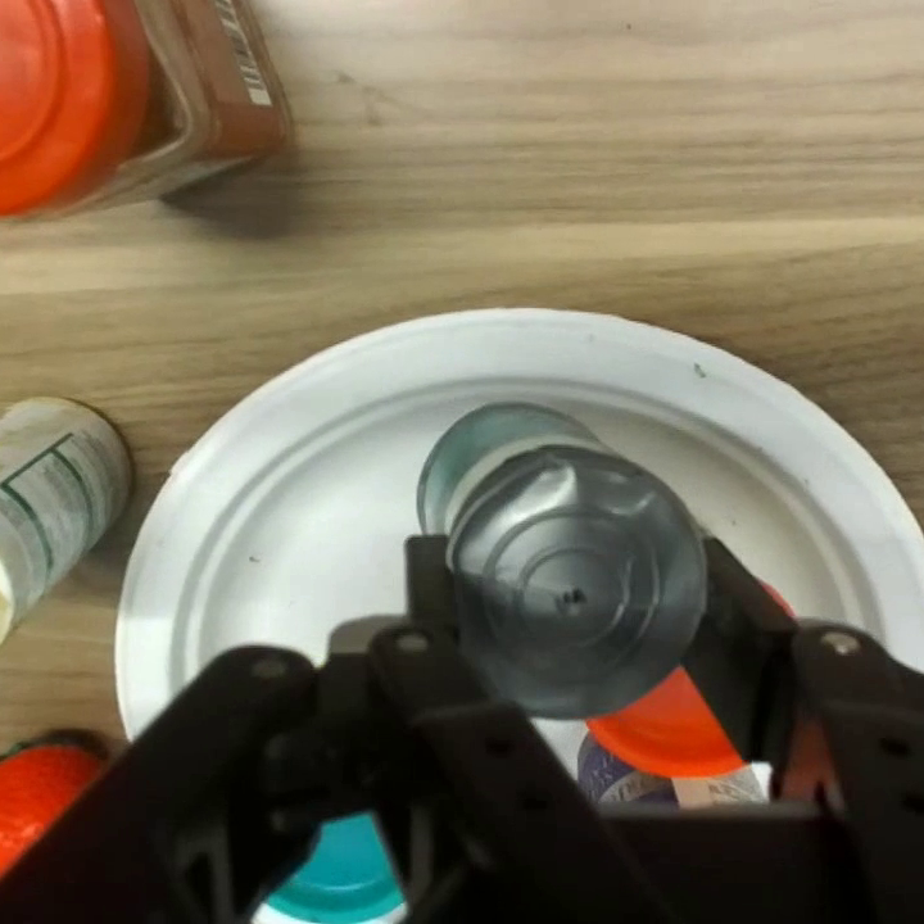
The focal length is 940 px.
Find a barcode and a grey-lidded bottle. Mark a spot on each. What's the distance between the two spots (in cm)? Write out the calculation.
Barcode: pixel (247, 75), depth ≈ 19.1 cm
Grey-lidded bottle: pixel (578, 556), depth ≈ 14.9 cm
Difference in the image plane ≈ 11.1 cm
Depth difference = 19.1 − 14.9 = 4.2 cm
Straight-line distance = √(difference in the image plane² + depth difference²) = √(11.1² + 4.2²) = 11.9 cm
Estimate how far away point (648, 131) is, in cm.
22.0
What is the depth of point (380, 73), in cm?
22.1
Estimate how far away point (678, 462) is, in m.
0.240
